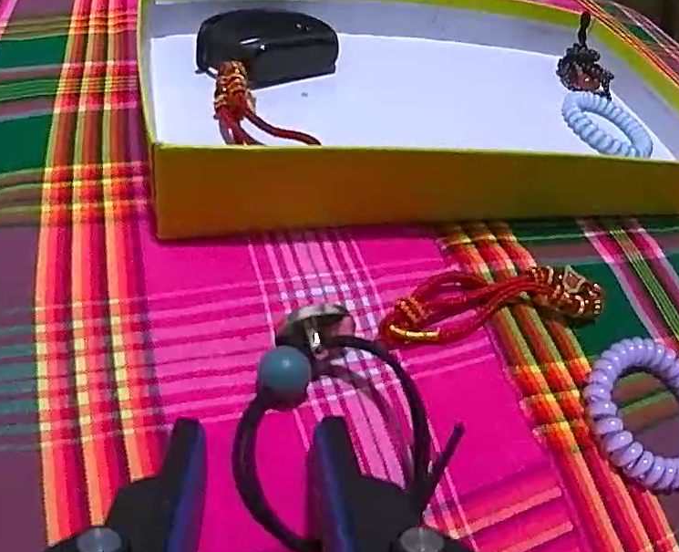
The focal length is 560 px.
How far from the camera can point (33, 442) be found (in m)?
0.112

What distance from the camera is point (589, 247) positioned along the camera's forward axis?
0.203m

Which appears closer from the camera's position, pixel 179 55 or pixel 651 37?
pixel 179 55

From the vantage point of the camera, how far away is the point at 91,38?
24.0 centimetres

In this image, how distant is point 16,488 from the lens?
0.341 ft

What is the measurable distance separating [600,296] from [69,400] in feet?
0.540

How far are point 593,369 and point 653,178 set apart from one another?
0.318ft

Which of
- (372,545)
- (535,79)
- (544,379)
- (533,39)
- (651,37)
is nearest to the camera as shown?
(372,545)

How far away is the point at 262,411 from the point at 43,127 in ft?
0.463

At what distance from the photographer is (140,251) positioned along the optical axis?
0.515 ft

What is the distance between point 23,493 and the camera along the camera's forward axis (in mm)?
104

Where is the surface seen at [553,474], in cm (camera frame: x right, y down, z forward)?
(5.9, 5.2, 13.6)

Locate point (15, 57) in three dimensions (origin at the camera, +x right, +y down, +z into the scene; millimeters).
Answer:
(-149, -105, 218)

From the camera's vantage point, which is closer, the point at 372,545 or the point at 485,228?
the point at 372,545

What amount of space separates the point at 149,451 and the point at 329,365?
5.2 cm

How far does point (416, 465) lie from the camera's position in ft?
0.432

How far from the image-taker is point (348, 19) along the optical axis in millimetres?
275
